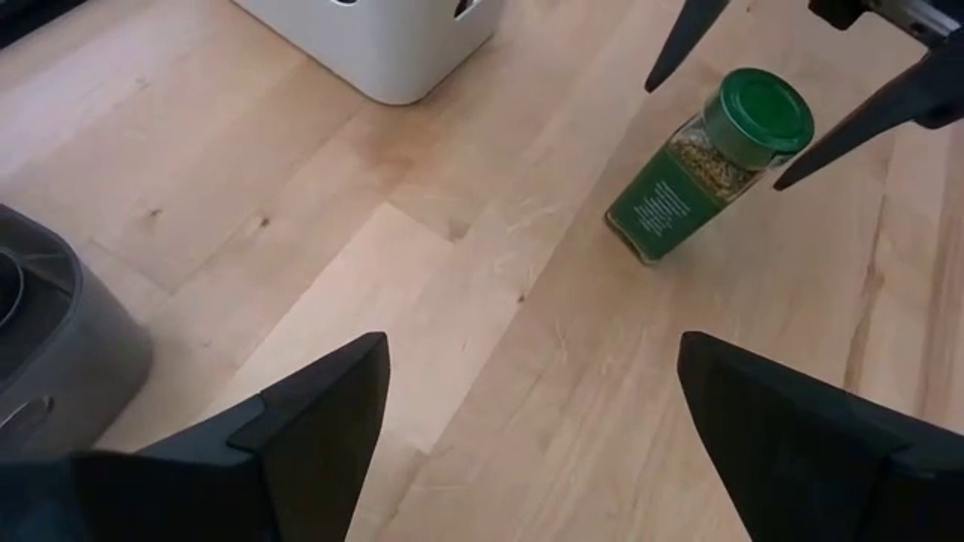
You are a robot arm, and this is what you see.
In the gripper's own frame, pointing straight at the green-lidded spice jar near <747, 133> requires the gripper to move up.
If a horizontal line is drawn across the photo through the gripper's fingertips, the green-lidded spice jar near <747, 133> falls above it.
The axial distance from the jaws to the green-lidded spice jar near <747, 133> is 0.11 m.
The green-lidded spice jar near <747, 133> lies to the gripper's right.
